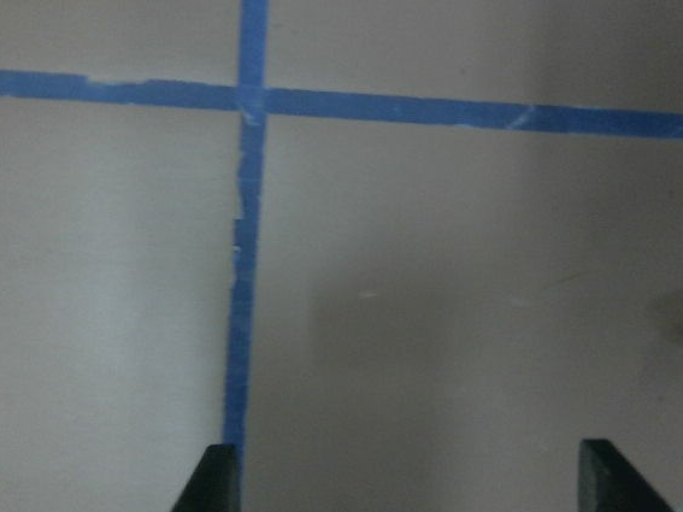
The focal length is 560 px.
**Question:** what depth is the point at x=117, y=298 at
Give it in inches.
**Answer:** 9.2

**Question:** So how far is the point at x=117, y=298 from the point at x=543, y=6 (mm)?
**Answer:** 202

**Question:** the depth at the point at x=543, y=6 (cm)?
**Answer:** 20.5

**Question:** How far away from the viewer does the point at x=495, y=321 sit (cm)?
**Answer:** 22.8

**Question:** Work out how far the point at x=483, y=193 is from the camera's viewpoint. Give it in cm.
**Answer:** 21.8

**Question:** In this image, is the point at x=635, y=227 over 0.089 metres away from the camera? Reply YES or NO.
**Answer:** YES.

